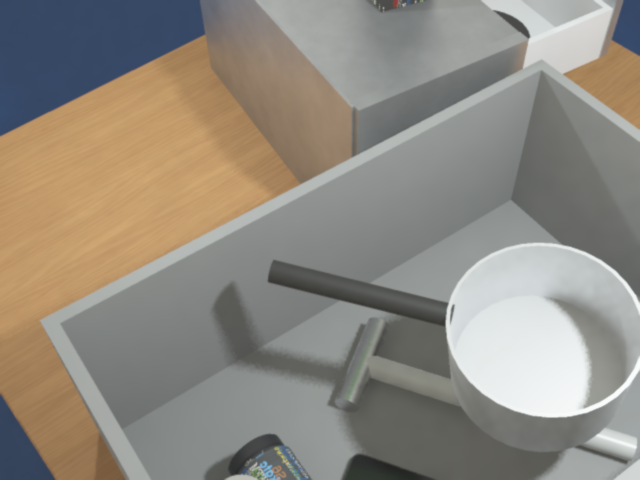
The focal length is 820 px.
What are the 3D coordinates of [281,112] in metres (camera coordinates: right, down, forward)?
(-0.050, -0.164, 1.055)

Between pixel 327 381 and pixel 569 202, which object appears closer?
pixel 327 381

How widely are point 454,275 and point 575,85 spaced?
10.42 inches

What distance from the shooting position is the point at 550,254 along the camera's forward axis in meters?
0.770

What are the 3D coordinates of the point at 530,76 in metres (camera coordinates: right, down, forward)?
(0.232, -0.180, 0.904)

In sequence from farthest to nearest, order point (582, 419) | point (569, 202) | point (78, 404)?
point (569, 202)
point (78, 404)
point (582, 419)

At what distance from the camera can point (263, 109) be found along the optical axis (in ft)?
3.666

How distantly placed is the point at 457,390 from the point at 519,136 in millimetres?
355

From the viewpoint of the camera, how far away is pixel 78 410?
35.57 inches

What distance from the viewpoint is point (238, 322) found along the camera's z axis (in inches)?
34.71

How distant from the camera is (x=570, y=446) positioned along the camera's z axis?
0.745 meters

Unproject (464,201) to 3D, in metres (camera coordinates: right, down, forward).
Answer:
(0.177, -0.047, 1.004)

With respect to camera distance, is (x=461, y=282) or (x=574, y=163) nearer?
(x=461, y=282)

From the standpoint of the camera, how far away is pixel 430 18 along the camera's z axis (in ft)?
3.089

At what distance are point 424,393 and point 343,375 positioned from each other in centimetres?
9.4

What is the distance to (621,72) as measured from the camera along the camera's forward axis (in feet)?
4.051

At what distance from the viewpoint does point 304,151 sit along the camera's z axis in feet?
3.407

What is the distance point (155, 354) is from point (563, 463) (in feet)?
1.426

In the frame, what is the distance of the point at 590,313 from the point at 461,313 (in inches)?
5.20

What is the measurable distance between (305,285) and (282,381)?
20.3 centimetres

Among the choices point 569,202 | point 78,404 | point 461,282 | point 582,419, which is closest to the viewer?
point 582,419

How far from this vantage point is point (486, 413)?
2.379 feet

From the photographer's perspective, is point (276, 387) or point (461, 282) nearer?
point (461, 282)
